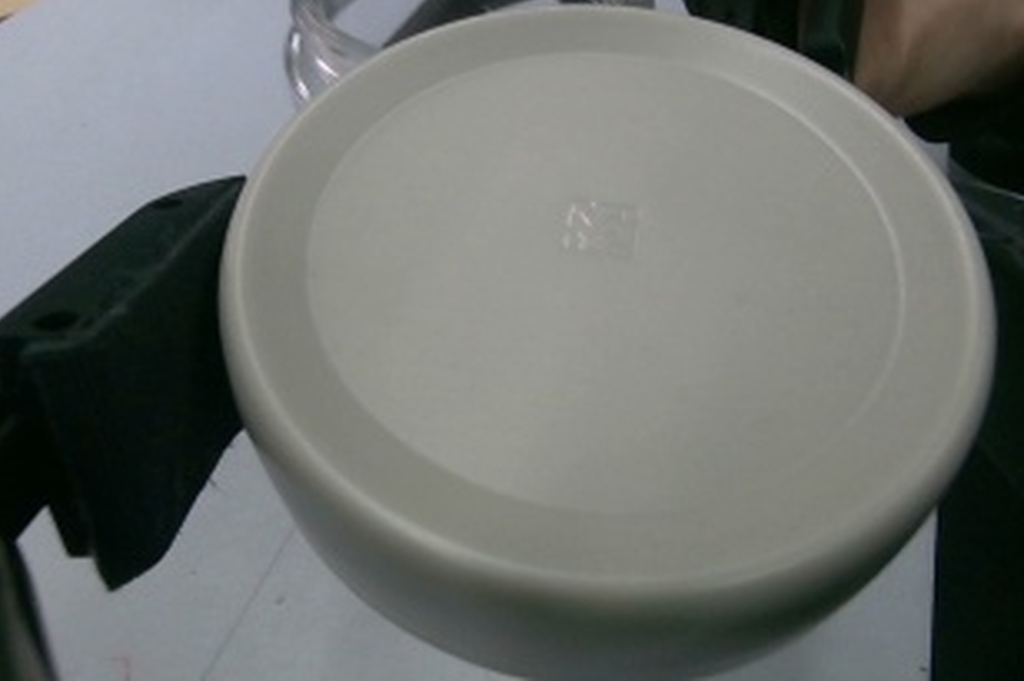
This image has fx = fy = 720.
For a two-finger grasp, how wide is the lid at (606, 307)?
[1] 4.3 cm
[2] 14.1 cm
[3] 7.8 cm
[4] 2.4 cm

[3]

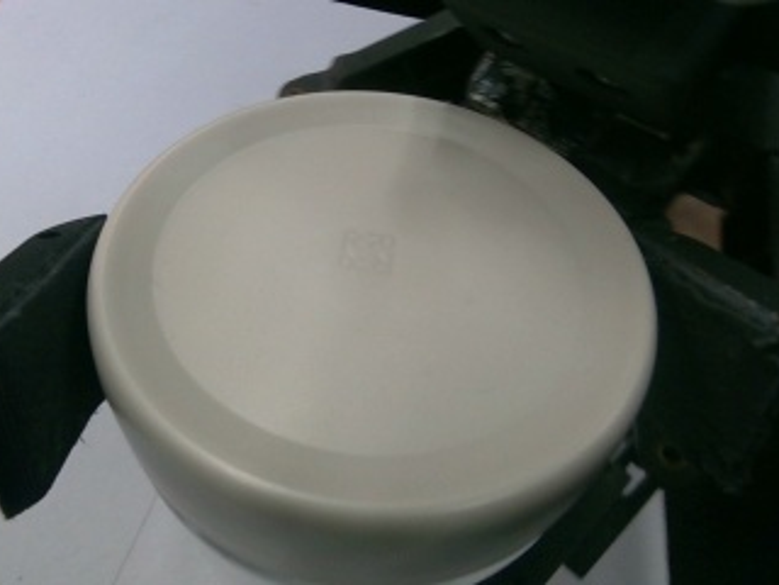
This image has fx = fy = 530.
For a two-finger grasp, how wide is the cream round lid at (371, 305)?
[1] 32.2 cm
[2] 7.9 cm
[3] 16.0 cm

[2]

